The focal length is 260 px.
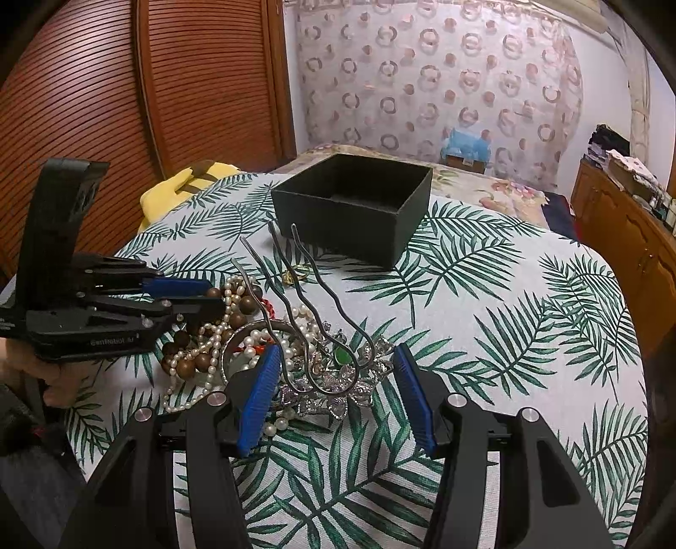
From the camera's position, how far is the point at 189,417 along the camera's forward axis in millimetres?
63

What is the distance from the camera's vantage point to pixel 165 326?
128 mm

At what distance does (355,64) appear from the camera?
1493mm

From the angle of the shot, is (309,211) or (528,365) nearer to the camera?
(528,365)

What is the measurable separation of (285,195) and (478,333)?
20.2 centimetres

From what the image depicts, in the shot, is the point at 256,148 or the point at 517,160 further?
the point at 517,160

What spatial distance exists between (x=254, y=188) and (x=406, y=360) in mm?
382

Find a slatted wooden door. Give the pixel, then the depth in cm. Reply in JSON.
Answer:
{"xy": [147, 106], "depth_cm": 54.2}

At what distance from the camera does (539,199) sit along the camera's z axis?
945mm

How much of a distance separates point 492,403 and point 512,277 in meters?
0.131

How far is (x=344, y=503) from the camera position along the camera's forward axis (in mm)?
101

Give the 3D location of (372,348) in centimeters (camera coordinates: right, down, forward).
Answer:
(2.1, 3.8, 15.1)

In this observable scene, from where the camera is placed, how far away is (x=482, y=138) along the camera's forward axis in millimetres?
1519

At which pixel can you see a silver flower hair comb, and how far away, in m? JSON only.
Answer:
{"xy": [334, 380], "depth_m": 0.134}

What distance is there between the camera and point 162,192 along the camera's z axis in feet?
1.812

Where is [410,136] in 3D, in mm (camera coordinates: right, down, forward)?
(586, -1171, 1760)

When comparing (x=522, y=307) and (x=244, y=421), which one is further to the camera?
(x=522, y=307)

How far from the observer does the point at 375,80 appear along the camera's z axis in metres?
1.539

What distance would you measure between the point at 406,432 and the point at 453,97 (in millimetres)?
2115
